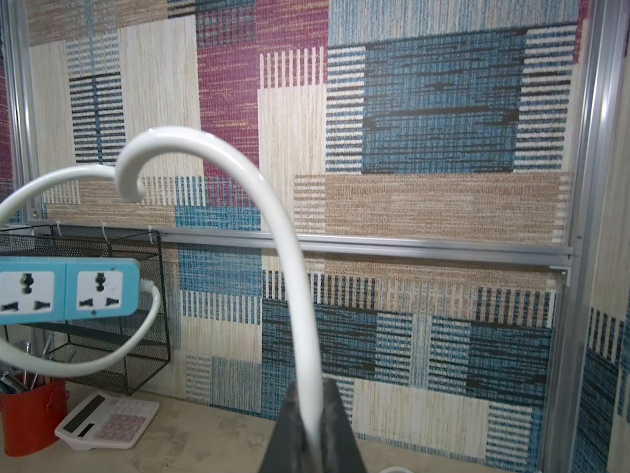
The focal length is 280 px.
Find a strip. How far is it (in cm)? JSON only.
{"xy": [50, 293], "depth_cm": 23.3}
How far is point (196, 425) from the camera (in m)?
0.60
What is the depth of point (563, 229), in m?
0.45
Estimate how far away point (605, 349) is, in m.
0.41
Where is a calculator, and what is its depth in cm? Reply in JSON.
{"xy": [107, 419], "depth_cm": 57.1}
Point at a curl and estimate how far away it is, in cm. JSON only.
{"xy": [289, 245], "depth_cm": 8.5}
